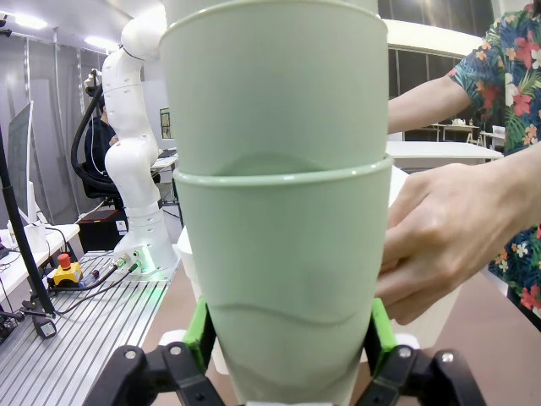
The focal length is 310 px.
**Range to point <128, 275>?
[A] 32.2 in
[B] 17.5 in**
A

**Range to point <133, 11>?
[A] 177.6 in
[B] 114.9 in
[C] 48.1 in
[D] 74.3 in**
B

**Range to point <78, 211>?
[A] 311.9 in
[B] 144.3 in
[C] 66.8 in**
B

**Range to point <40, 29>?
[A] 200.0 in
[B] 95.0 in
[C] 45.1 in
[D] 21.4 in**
B

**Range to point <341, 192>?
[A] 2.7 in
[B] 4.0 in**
A

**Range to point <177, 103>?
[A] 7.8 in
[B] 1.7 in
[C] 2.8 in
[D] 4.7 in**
C

